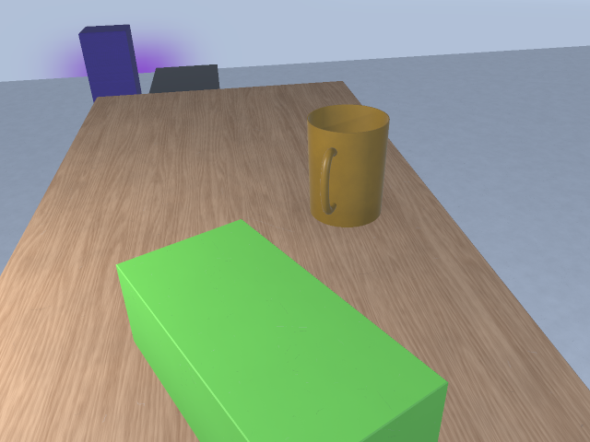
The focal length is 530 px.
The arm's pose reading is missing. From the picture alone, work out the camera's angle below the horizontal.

31 deg

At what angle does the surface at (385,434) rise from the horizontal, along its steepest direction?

90 deg

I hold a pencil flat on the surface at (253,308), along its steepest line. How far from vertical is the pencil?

90 deg

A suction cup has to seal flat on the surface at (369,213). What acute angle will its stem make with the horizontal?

2 deg

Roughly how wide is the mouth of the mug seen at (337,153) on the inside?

9.6cm

